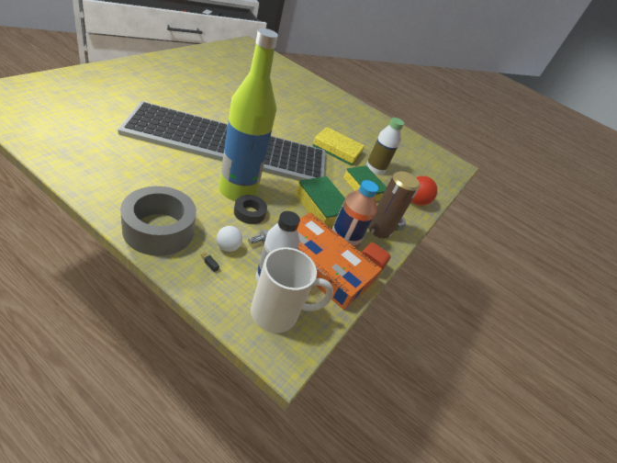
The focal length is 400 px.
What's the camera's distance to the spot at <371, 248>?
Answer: 710 millimetres
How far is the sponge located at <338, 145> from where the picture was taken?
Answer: 957 millimetres
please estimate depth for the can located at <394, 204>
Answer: 734 millimetres
